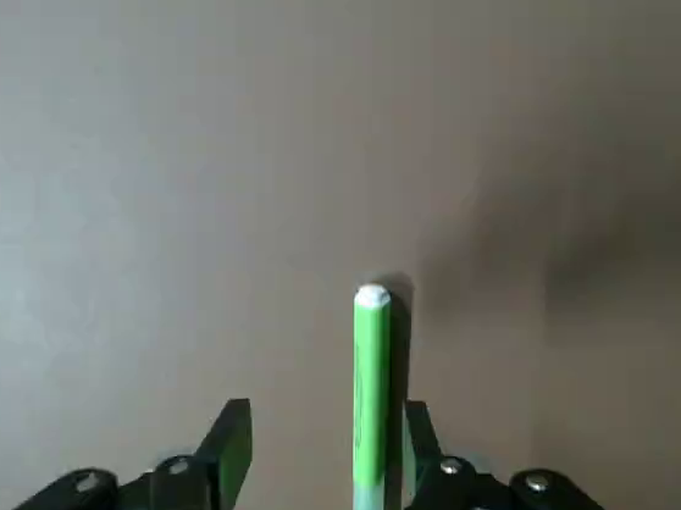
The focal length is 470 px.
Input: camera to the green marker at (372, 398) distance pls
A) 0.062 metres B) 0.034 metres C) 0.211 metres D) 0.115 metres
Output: C) 0.211 metres
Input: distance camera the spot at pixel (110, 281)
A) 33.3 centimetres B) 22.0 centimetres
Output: B) 22.0 centimetres
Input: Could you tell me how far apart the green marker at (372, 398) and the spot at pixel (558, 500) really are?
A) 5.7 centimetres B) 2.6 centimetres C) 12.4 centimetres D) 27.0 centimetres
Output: C) 12.4 centimetres
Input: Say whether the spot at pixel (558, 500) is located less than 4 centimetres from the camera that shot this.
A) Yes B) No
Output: B) No
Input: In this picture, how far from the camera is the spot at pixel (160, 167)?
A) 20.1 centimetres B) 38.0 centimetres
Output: A) 20.1 centimetres
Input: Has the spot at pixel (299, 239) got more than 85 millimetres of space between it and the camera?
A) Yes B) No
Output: A) Yes
